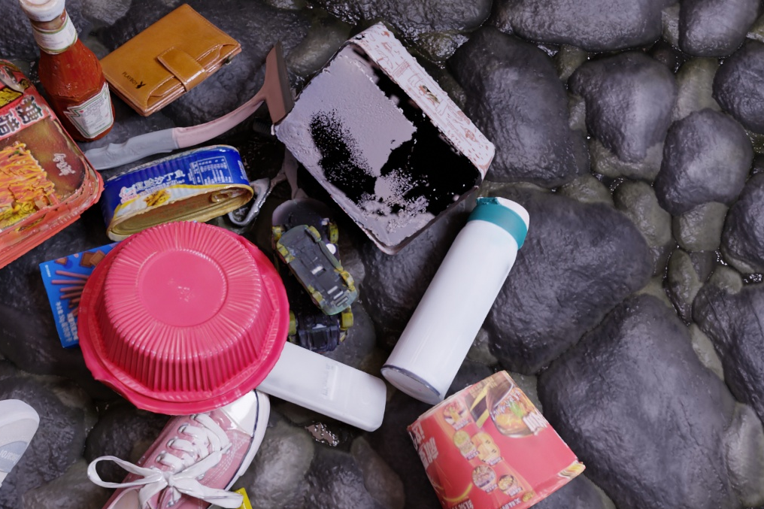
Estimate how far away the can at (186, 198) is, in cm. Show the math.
Edges: (102, 211), (245, 171)
Physical size across the view: about 14.7 cm
Apparent size = sqrt((245 - 102)^2 + (211 - 171)^2) = 148 px
Focal length: about 690 px
Distance from the camera = focal length * physical size / apparent size = 690 * 14.7 / 148 = 68.5 cm
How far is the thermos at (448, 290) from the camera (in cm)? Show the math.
Edges: (515, 202), (407, 395)
Physical size across the view: about 22.5 cm
Apparent size = sqrt((515 - 407)^2 + (395 - 202)^2) = 221 px
Distance from the camera = focal length * physical size / apparent size = 690 * 22.5 / 221 = 70.2 cm
